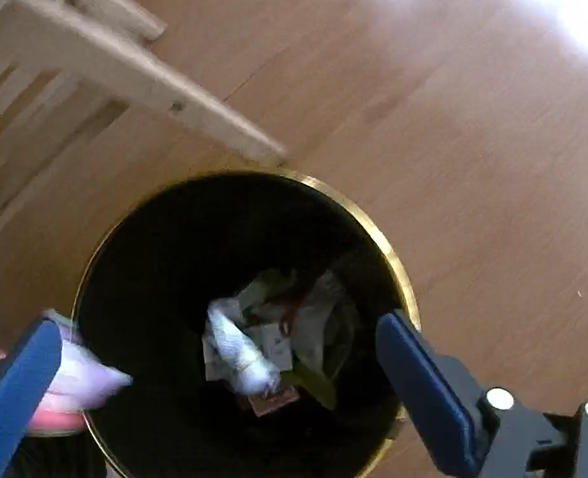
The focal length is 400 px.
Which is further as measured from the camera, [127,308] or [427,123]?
[427,123]

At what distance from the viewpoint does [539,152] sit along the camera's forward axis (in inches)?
18.52

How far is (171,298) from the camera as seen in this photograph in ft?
1.265

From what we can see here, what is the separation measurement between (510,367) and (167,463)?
41.6 cm

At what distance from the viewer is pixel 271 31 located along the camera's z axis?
57.0cm

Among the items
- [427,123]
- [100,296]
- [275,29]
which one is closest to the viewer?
[100,296]

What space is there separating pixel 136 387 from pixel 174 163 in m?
0.348

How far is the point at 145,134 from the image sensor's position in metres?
0.577

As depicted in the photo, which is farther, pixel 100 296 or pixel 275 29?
pixel 275 29

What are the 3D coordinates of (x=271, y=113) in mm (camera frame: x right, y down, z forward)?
(-28, -179, 545)

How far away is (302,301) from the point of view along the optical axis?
43.7 cm

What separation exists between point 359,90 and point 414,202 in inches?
6.97

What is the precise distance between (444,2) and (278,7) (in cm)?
28.2

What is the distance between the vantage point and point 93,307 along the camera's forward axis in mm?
278

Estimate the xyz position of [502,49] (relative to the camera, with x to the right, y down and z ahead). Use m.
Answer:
(0.340, -0.280, 0.502)

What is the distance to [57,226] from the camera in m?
0.574

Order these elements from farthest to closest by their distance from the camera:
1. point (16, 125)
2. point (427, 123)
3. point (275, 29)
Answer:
point (275, 29) > point (427, 123) > point (16, 125)

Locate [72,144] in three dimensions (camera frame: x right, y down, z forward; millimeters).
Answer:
(-242, -104, 376)

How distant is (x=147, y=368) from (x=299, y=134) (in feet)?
1.181

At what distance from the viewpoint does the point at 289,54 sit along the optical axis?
1.833ft

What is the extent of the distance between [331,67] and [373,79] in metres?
0.066

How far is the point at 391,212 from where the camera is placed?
0.497 m
